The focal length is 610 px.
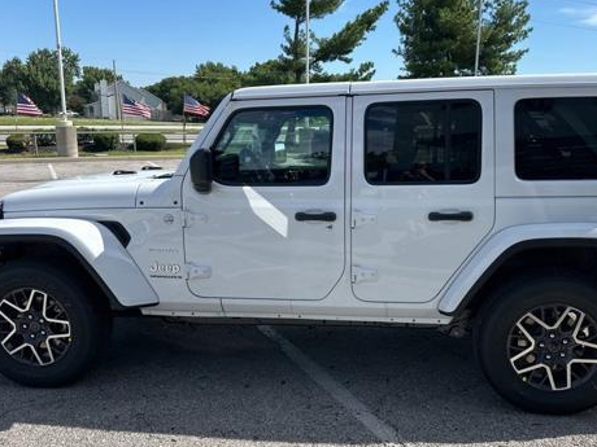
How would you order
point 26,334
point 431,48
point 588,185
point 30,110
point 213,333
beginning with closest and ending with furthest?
point 588,185
point 26,334
point 213,333
point 30,110
point 431,48

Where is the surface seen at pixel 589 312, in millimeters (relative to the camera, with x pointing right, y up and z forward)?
(1630, -500, 3289)

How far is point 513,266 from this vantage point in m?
3.53

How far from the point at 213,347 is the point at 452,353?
179 centimetres

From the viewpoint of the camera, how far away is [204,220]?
3.72 m

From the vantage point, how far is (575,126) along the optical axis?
10.9ft

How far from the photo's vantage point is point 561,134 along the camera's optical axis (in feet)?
10.9

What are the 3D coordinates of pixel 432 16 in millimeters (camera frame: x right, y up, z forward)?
(7471, 11515, 33715)

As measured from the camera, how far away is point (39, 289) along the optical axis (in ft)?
12.6

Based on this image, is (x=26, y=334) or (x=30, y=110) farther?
(x=30, y=110)

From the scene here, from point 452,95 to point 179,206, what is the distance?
1.74 meters

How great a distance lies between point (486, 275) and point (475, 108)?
37.4 inches

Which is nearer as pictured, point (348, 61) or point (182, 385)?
point (182, 385)

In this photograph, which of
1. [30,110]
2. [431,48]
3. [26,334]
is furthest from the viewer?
[431,48]

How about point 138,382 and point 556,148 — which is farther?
point 138,382

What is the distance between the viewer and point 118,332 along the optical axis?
5.04 m

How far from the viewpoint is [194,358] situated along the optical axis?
14.5ft

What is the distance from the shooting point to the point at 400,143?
138 inches

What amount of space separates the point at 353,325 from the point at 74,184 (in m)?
2.10

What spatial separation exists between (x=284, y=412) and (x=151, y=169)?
8.26 feet

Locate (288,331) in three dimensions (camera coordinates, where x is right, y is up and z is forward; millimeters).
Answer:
(-77, -879, 4936)

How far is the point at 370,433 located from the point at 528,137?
1869mm

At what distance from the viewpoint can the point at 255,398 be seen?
12.2ft
